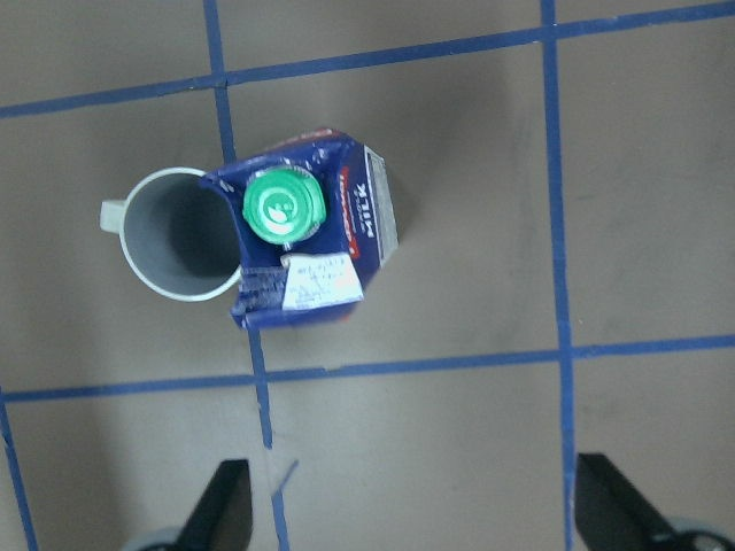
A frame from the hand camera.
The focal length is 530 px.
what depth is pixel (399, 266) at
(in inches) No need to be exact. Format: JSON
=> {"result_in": 16}
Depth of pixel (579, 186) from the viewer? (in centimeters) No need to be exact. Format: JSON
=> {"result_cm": 39}
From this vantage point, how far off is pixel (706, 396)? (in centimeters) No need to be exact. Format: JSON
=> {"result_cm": 41}
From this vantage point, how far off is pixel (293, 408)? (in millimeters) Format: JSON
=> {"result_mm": 444}
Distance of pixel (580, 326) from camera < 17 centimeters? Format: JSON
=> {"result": false}
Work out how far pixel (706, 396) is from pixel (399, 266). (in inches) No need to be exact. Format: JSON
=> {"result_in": 10}
